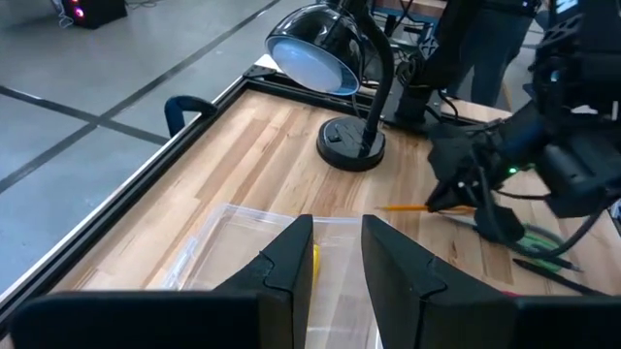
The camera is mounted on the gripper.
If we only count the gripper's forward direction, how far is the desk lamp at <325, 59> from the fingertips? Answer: ~11.1 in
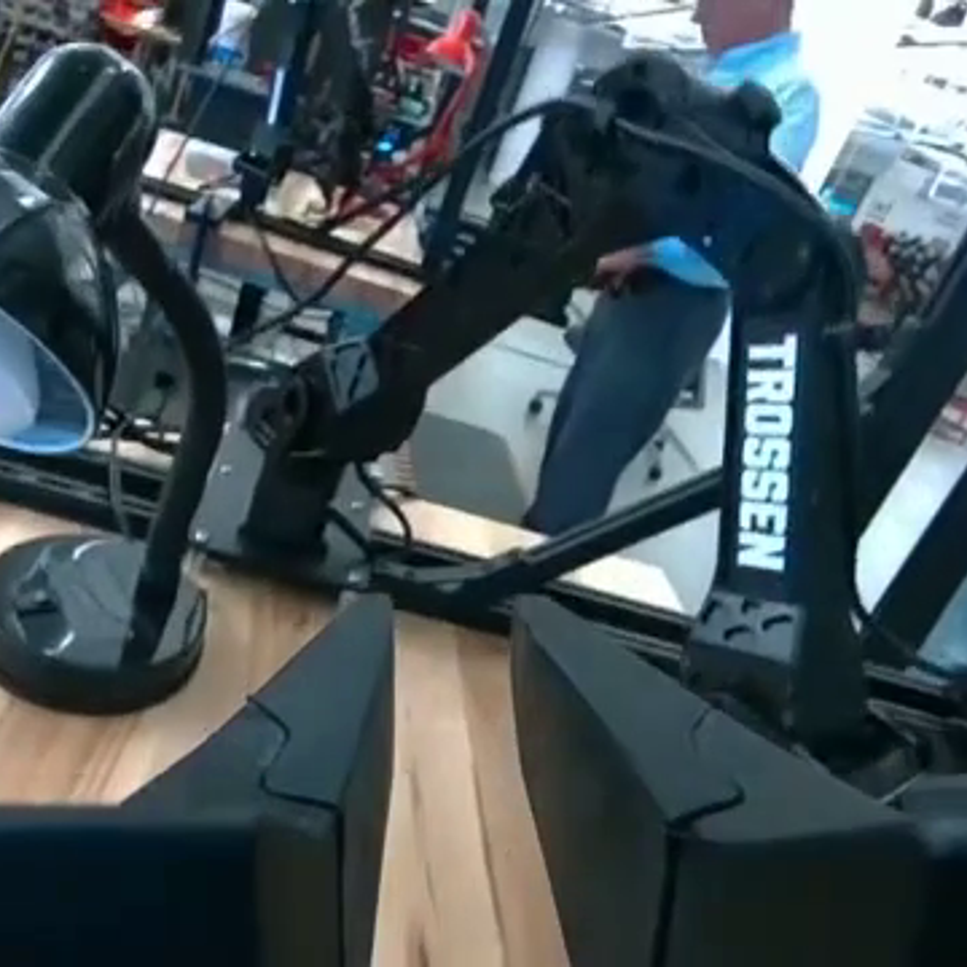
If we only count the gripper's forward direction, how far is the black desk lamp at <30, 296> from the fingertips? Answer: ~7.7 in
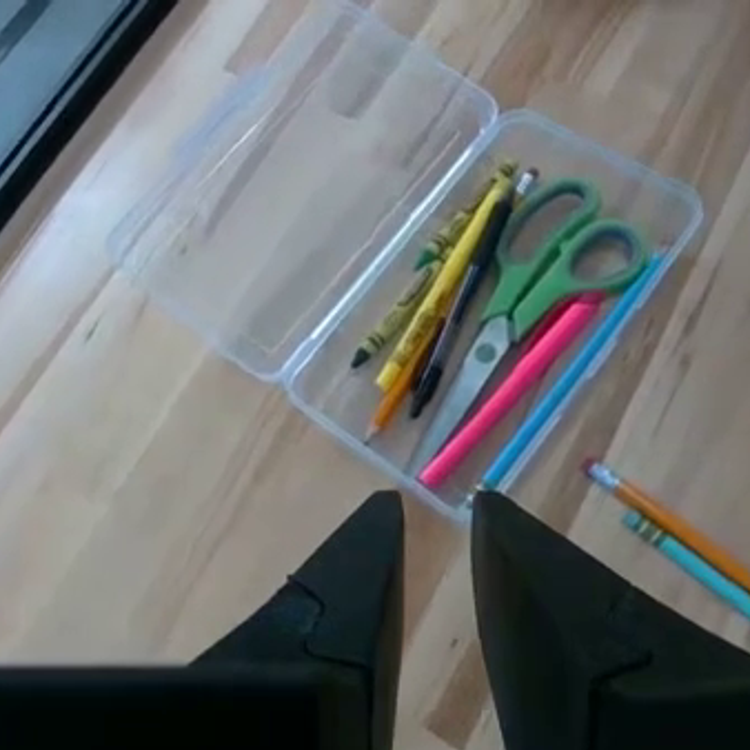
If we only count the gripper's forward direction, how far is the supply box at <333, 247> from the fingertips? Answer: ~13.4 in
